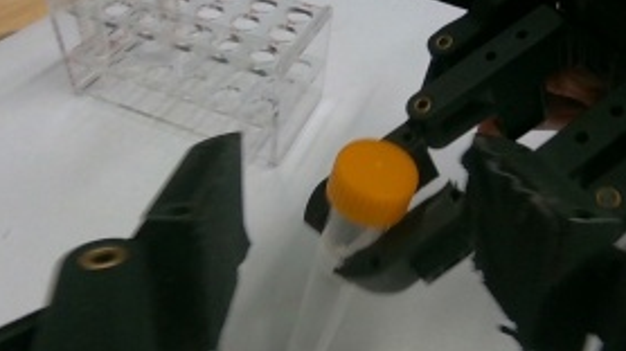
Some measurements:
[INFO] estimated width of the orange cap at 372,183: 21 mm.
